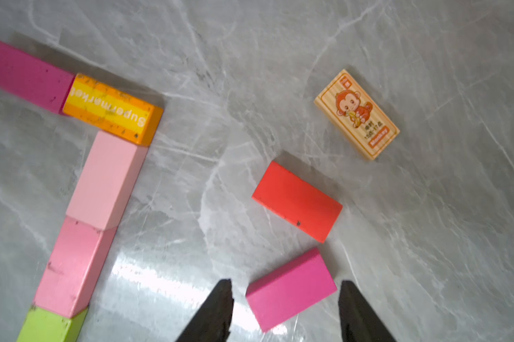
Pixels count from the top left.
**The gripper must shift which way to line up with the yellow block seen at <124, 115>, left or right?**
left

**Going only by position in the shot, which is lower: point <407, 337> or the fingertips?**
point <407, 337>

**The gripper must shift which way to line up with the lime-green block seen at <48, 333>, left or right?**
left

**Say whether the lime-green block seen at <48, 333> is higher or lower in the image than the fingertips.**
lower

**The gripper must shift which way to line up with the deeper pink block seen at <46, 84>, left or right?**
left

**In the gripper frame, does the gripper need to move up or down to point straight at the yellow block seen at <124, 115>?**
up

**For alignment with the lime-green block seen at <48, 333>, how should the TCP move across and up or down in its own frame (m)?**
left by 0.162 meters; down by 0.080 meters

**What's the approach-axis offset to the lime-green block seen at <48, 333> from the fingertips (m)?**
0.028 meters

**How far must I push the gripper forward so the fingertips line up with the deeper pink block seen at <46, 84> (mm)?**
101 millimeters

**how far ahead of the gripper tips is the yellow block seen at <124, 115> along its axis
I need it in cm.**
9.4 centimeters

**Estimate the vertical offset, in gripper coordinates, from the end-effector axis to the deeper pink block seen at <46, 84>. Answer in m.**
up by 0.061 meters

